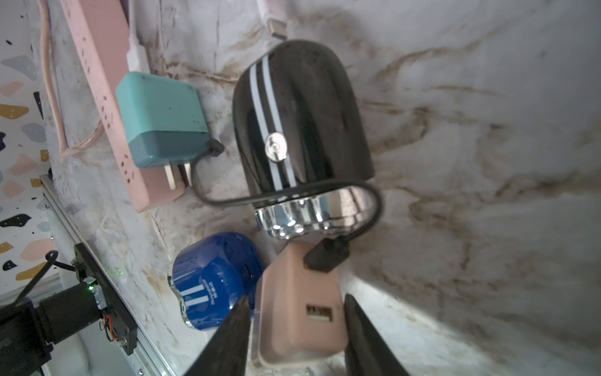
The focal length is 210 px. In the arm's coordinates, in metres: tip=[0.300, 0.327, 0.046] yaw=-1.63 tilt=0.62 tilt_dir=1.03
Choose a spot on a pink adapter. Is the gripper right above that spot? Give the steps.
Pink adapter: at (300, 313)
Going straight down, the gripper lands at: (297, 306)
Error right in the picture ≈ 0.011 m
Error up in the picture ≈ 0.013 m (as if seen from straight overhead; perspective puts the point's pixel below the landing spot)
Picture right, in the arm's axes = (cos(yaw), sin(yaw)) = (cos(-1.63), sin(-1.63)) = (-0.059, -0.998)
Picture up, in the arm's axes = (-sin(yaw), cos(yaw)) = (0.998, -0.059)
Move = error right * picture right + error up * picture up = 0.011 * (-0.059, -0.998) + 0.013 * (0.998, -0.059) = (0.012, -0.012) m
New position = tip + move = (0.300, 0.327) + (0.012, -0.012) = (0.312, 0.315) m
Length of the move = sqrt(0.012^2 + (-0.012)^2) = 0.017 m
Lined up (within 0.02 m)? 0.017 < 0.02, so yes
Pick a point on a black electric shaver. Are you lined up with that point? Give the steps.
Black electric shaver: at (302, 123)
Going straight down, the gripper lands at: (297, 306)
Error right in the picture ≈ 0.007 m
Error up in the picture ≈ 0.074 m
Picture right, in the arm's axes = (cos(yaw), sin(yaw)) = (cos(-1.63), sin(-1.63)) = (-0.059, -0.998)
Picture up, in the arm's axes = (-sin(yaw), cos(yaw)) = (0.998, -0.059)
Move = error right * picture right + error up * picture up = 0.007 * (-0.059, -0.998) + 0.074 * (0.998, -0.059) = (0.073, -0.011) m
New position = tip + move = (0.300, 0.327) + (0.073, -0.011) = (0.373, 0.316) m
Length of the move = sqrt(0.073^2 + (-0.011)^2) = 0.074 m
Lined up (within 0.02 m)? 0.074 >= 0.02, so no
